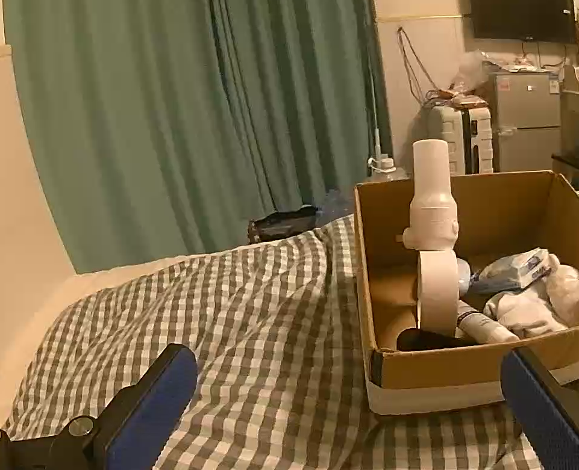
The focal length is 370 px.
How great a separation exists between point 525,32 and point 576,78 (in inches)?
16.03

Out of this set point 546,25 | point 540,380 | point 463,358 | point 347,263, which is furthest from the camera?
point 546,25

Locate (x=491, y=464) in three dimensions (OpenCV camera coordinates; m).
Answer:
(0.135, 0.166, 0.197)

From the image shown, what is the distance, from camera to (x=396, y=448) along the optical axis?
0.738 feet

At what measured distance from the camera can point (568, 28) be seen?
4.427ft

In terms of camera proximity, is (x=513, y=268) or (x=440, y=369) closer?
(x=440, y=369)

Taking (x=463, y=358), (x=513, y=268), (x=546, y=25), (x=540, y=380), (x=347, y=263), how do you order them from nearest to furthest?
(x=540, y=380)
(x=463, y=358)
(x=513, y=268)
(x=347, y=263)
(x=546, y=25)

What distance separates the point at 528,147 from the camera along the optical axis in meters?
1.439

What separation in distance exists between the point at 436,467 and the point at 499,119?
5.348 feet

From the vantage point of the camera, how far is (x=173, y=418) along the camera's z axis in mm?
89

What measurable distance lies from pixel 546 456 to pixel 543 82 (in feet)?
5.907

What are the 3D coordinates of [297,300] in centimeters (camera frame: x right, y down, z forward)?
(0.7, 6.8, 38.3)

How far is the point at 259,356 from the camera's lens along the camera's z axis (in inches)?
12.76

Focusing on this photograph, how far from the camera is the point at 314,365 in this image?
0.298 m

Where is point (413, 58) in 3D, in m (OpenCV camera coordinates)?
(0.617, -0.936, 1.714)

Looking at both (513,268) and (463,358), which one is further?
(513,268)

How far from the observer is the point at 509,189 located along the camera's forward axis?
0.959 feet

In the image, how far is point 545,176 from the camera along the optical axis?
28.0 cm

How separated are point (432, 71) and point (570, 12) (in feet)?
2.981

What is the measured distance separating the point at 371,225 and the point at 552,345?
0.204m

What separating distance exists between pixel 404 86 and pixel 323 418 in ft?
6.198

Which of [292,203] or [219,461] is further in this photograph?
[292,203]

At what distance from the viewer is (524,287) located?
0.839 feet
